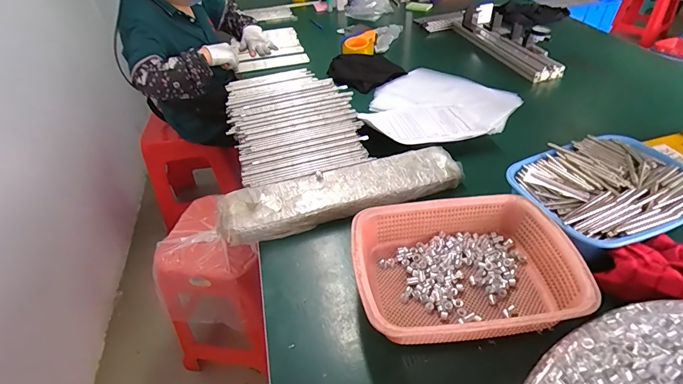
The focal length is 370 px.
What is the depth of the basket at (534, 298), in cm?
53.7
